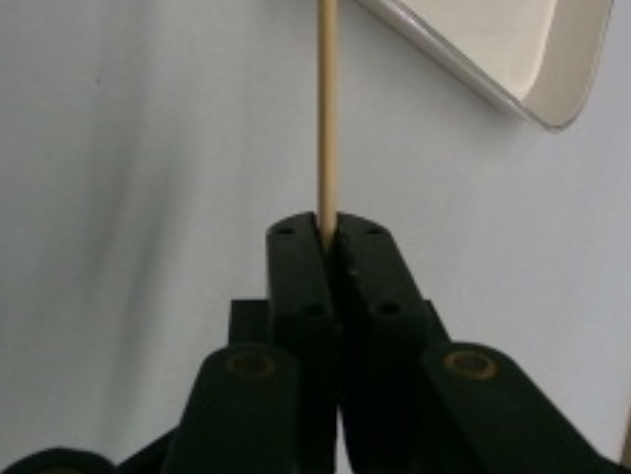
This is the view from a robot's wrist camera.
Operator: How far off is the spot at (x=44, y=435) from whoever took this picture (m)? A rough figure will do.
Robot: It's about 0.11 meters away.
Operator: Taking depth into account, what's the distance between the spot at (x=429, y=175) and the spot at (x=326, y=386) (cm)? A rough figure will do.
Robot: 13 centimeters or so.
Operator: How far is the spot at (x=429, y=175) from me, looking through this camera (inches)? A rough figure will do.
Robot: The camera is 8 inches from the spot at (x=429, y=175).
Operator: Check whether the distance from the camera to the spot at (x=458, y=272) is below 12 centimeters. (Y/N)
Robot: N
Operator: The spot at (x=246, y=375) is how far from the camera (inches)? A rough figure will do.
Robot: 3 inches or so.
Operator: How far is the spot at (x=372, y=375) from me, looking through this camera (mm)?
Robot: Somewhere near 76 millimeters.
